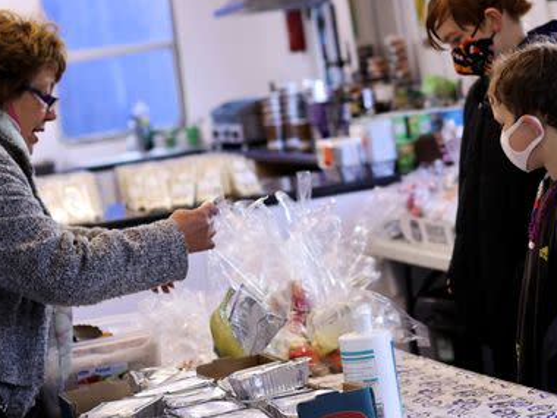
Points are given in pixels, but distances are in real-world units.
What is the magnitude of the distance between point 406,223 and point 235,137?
398cm

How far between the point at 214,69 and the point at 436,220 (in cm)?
588

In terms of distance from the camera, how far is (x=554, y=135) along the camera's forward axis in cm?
276

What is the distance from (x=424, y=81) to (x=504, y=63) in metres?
4.00

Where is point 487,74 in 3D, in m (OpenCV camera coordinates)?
(0.50, -0.33, 3.36)

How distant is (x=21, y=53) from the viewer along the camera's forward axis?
270 centimetres

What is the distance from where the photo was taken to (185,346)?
328cm

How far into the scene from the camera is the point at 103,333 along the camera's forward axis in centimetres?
349

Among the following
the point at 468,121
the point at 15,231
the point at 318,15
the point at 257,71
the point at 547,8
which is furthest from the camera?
the point at 257,71

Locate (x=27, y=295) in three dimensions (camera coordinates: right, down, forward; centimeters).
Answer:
(-46, 16, 256)

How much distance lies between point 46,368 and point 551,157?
110 cm

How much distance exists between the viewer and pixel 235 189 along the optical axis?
6866 millimetres

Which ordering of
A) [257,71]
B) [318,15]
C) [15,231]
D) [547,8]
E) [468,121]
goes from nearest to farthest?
[15,231], [468,121], [547,8], [318,15], [257,71]

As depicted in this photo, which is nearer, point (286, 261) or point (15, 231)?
point (15, 231)

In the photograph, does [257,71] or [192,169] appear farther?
[257,71]

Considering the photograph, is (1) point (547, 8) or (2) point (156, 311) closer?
(2) point (156, 311)

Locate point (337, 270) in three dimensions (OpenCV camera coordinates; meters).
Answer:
(0.13, 0.13, 3.06)

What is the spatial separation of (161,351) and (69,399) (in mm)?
688

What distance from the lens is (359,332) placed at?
7.79 feet

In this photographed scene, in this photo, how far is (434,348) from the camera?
5.29 m

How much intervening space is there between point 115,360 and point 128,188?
4108 millimetres

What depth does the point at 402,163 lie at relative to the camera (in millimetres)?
5990

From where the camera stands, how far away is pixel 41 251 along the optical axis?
2.52 meters
